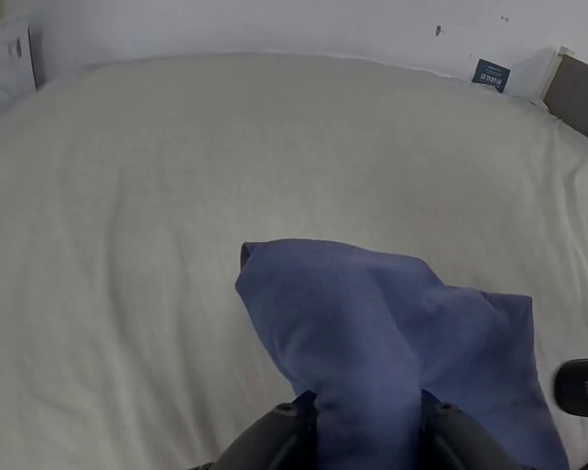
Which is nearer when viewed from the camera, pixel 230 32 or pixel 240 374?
pixel 240 374

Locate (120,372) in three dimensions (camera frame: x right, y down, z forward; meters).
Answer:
(-0.131, 0.092, 0.180)

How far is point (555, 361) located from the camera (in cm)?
17.6

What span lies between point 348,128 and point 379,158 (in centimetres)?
8.9

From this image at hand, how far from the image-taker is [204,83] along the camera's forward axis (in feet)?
1.893

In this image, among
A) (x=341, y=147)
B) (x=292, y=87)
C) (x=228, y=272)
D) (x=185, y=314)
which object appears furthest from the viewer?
(x=292, y=87)

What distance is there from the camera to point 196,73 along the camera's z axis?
0.645 meters

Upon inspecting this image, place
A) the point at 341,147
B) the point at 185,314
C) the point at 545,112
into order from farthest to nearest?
1. the point at 545,112
2. the point at 341,147
3. the point at 185,314

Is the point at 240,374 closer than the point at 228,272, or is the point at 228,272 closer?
the point at 240,374

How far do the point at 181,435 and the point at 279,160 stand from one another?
0.300 m

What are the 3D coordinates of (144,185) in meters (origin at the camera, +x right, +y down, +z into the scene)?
(-0.174, -0.059, 0.321)

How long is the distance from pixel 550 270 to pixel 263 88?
0.572m

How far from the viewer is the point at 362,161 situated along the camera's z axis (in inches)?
14.50

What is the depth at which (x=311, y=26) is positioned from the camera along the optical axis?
0.908 metres

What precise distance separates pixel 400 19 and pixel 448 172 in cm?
88.8

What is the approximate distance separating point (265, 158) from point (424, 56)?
1007mm

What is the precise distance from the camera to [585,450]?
11.3 cm

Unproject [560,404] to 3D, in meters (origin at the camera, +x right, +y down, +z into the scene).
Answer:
(0.158, 0.104, 0.107)

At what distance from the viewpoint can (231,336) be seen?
0.203 metres

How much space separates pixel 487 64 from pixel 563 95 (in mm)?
361

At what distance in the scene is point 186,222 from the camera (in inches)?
11.04

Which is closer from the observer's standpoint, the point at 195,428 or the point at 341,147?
the point at 195,428

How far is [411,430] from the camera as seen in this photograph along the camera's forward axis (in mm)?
79
